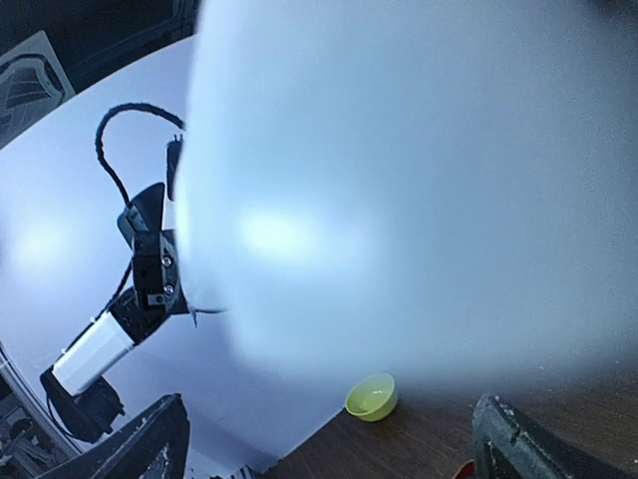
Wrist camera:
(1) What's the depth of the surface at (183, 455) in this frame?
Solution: 8.5 centimeters
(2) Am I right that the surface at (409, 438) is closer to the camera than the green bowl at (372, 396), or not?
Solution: yes
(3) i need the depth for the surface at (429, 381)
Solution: 62.8 centimeters
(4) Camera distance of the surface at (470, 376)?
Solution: 56.9 centimeters
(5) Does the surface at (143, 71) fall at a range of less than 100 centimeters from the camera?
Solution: yes
